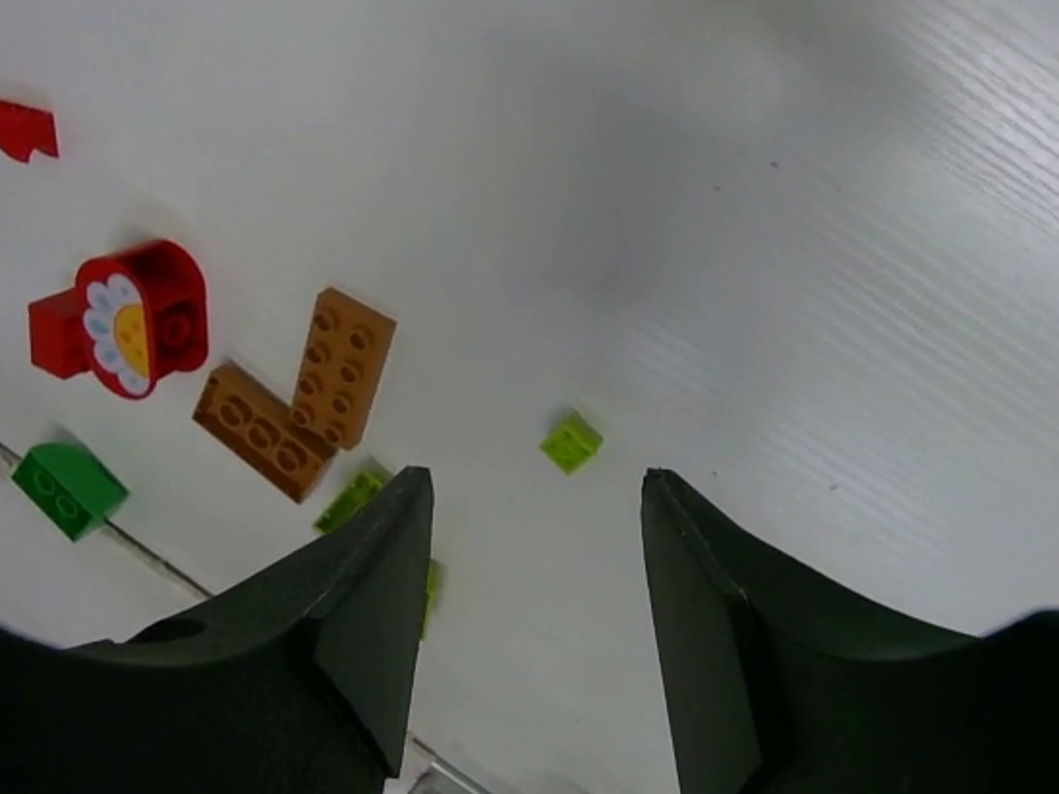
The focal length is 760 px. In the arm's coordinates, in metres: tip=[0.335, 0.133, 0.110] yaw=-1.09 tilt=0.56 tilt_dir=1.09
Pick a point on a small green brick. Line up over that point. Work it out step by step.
Small green brick: at (64, 480)
Spot straight below the gripper: (663, 297)
Gap right in the picture ~ -0.292 m
Gap up in the picture ~ -0.119 m
Picture right, in the arm's axes = (cos(yaw), sin(yaw)) = (cos(-1.09), sin(-1.09)) = (0.462, -0.887)
Picture up, in the arm's axes = (-sin(yaw), cos(yaw)) = (0.887, 0.462)
Move = gap right * picture right + gap up * picture up = -0.292 * (0.462, -0.887) + (-0.119) * (0.887, 0.462) = (-0.240, 0.204) m
New position = tip + move = (0.335, 0.133) + (-0.240, 0.204) = (0.095, 0.337) m
Distance to move = sqrt((-0.240)**2 + 0.204**2) = 0.315 m
Lined up already (within 0.02 m)? 0.315 >= 0.02, so no
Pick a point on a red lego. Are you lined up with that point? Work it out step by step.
Red lego: at (22, 130)
Spot straight below the gripper: (663, 297)
Gap right in the picture ~ -0.264 m
Gap up in the picture ~ 0.048 m
Picture right, in the arm's axes = (cos(yaw), sin(yaw)) = (cos(-1.09), sin(-1.09)) = (0.462, -0.887)
Picture up, in the arm's axes = (-sin(yaw), cos(yaw)) = (0.887, 0.462)
Move = gap right * picture right + gap up * picture up = -0.264 * (0.462, -0.887) + 0.048 * (0.887, 0.462) = (-0.079, 0.256) m
New position = tip + move = (0.335, 0.133) + (-0.079, 0.256) = (0.256, 0.389) m
Distance to move = sqrt((-0.079)**2 + 0.256**2) = 0.268 m
Lined up (within 0.02 m)? 0.268 >= 0.02, so no
